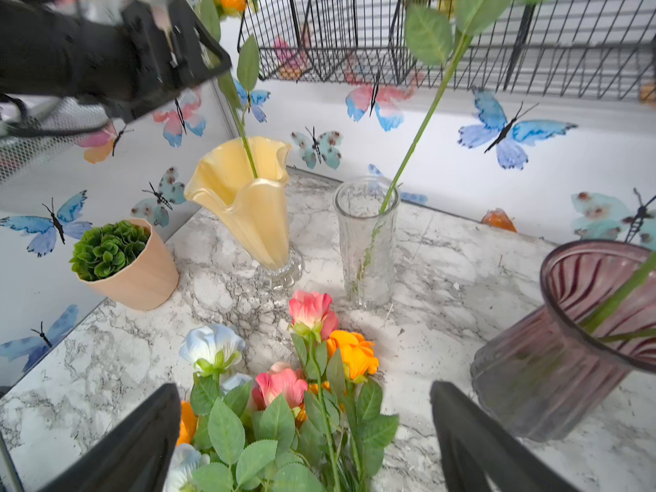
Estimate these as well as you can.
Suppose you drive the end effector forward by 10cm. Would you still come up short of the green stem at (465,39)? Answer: Yes
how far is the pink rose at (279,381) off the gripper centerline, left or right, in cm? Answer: 2.5cm to the left
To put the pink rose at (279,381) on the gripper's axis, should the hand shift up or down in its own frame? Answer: Down
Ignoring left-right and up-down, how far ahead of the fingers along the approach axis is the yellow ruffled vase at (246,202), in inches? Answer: About 10.0in
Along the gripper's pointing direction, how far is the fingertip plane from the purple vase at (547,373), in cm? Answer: About 11.0cm
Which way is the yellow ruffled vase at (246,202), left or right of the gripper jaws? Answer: Left
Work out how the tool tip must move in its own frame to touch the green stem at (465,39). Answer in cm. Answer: 13.3cm to the right / 12.7cm up / 20.9cm forward
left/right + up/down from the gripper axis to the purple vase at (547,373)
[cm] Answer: 21.9cm to the right / 11.7cm down
